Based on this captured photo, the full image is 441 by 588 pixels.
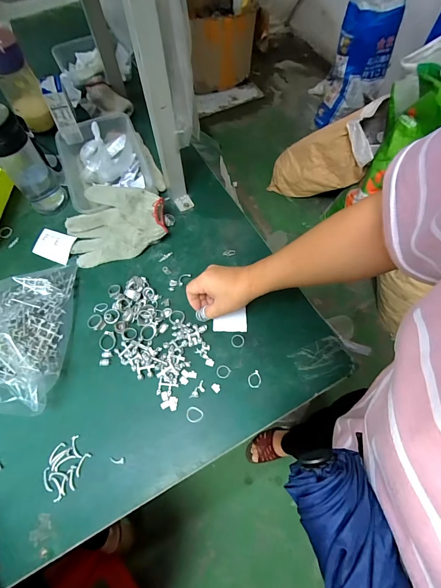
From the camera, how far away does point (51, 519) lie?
39.4 centimetres

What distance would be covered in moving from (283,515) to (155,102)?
117.2 cm

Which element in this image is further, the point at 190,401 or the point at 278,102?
the point at 278,102

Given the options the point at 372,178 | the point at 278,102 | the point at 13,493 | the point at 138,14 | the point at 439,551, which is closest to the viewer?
the point at 439,551

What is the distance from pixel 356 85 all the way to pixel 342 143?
500 mm

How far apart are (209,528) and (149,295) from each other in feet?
2.832

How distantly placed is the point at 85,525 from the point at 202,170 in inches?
24.42

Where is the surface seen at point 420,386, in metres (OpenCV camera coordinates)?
(0.108, 0.050, 0.168)

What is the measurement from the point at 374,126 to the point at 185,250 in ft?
3.525

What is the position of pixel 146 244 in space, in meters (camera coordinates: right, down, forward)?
(-0.131, -0.087, 0.552)

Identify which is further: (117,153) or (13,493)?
(117,153)

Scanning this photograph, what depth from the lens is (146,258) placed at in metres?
0.564

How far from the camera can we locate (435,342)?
0.168m

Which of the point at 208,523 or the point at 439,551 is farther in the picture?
the point at 208,523

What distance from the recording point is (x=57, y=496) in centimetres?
40.3

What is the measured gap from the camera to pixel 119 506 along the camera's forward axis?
1.308ft

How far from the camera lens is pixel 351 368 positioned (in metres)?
0.465

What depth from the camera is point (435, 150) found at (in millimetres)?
224

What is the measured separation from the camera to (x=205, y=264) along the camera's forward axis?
1.797ft

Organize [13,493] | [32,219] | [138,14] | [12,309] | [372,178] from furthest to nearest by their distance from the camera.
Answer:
[372,178] → [32,219] → [12,309] → [13,493] → [138,14]

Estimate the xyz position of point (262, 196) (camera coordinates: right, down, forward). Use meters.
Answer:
(0.200, -0.470, 1.499)

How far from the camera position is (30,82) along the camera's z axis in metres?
0.655

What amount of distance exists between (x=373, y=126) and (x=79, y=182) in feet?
3.740
